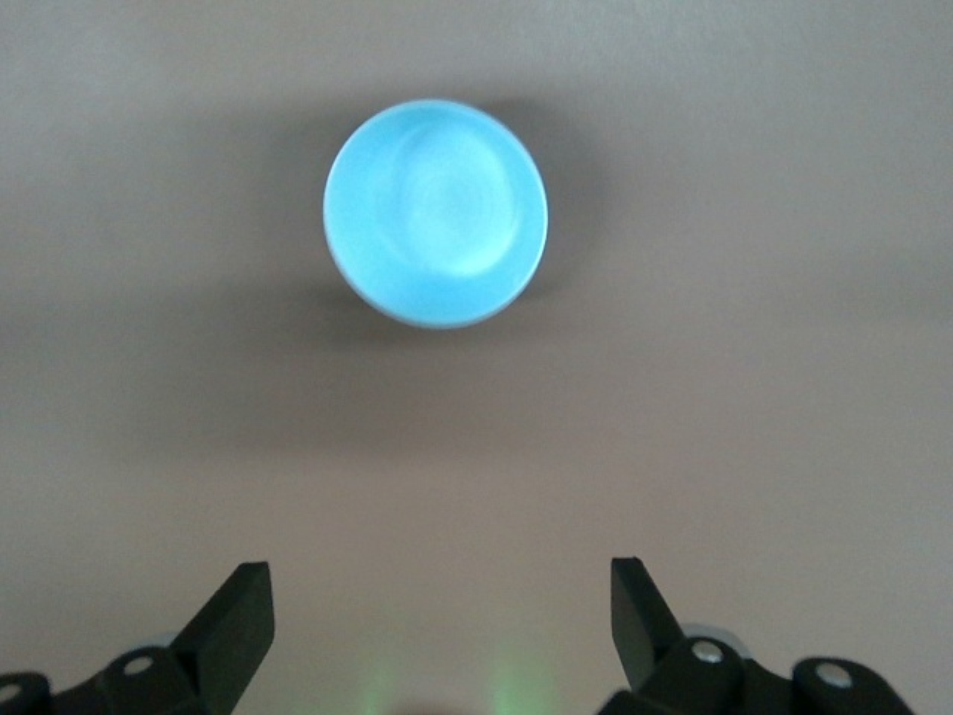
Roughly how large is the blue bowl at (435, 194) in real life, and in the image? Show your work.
Real size ≈ 12.7 cm
Edge pixels: (435, 100), (435, 326)
Size in pixels = 326 − 100 = 226 px
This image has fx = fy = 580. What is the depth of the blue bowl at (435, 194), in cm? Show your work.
Distance from the camera = focal length × real size / size in pixels = 580 × 12.7 / 226 = 32.6 cm
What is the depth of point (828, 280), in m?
0.35
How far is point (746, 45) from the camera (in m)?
0.30
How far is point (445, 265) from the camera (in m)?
0.36
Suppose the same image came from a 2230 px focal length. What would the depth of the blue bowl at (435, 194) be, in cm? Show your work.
Distance from the camera = focal length × real size / size in pixels = 2230 × 12.7 / 226 = 125.3 cm
